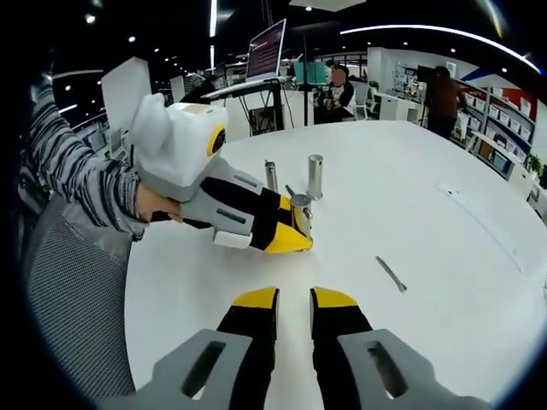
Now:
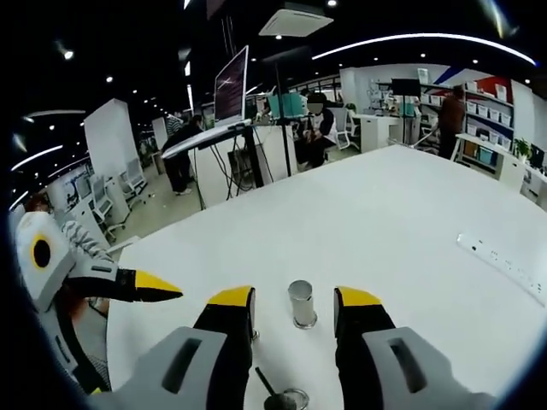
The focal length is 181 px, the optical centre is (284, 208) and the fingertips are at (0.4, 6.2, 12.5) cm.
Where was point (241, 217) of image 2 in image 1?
[262, 150]
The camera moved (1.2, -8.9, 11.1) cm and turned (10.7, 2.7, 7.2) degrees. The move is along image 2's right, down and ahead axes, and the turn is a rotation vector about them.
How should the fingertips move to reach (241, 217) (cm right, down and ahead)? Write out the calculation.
In image 1: (262, 150)
Lens distortion: too large to triangulate
Estimated depth ~ 35.9 cm
Right of the camera = (x - centre x) * depth / focal length = (241 - 284) * 35.9 / 181 = -8.5 cm
Down from the camera = (y - centre y) * depth / focal length = (217 - 208) * 35.9 / 181 = 1.8 cm
Offset = (right, down, depth) - fingertips = (-8.5, 1.8, 35.9) - (0.4, 6.2, 12.5) = (-8.9, -4.4, 23.4) cm
If I closed now, would that point be between the fingertips? no
